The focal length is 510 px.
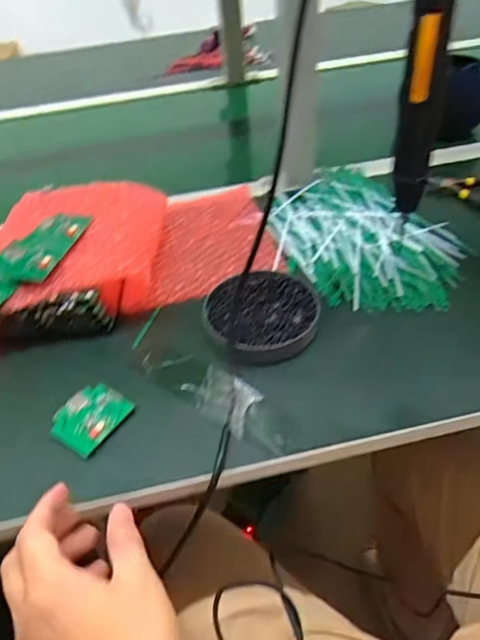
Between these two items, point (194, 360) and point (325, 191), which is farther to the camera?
point (325, 191)

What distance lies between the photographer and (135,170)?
1277 millimetres

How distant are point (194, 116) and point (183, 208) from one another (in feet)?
1.671

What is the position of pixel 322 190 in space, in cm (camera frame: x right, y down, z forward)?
(11.5, -18.1, 70.8)

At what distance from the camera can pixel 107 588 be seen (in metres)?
0.288

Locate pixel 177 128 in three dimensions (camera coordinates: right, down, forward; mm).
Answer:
(-138, -427, 1127)

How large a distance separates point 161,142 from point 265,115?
10.37 inches

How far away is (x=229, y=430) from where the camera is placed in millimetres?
426

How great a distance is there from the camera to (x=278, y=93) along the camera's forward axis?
3.181 ft

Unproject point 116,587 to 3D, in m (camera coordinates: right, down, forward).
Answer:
(-0.071, 0.154, 0.290)

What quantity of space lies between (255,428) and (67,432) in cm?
16.1

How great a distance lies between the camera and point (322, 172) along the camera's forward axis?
763 millimetres

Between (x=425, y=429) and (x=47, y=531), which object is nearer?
(x=47, y=531)

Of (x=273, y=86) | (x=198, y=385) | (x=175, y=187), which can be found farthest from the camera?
(x=175, y=187)

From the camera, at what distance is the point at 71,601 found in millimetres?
276

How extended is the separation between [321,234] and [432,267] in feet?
0.455

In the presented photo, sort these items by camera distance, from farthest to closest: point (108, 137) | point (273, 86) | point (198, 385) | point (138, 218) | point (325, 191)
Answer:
point (108, 137) → point (273, 86) → point (325, 191) → point (138, 218) → point (198, 385)

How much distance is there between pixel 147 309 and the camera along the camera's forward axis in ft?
1.795

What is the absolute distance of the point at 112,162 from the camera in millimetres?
1225

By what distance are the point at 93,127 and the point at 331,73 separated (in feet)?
1.866

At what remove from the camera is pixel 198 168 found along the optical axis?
1.255 metres

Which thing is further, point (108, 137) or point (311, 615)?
point (108, 137)

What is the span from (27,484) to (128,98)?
856 mm
